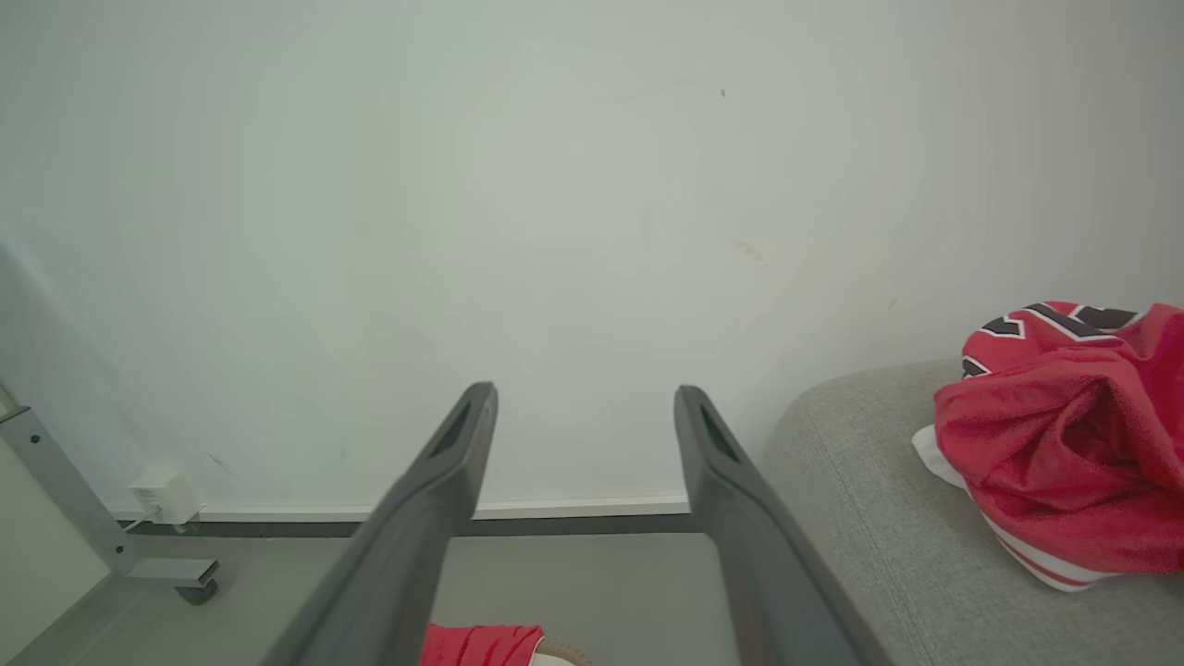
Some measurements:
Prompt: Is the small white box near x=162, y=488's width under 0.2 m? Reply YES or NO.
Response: YES.

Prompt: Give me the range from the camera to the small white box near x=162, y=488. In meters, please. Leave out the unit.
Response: 0.784

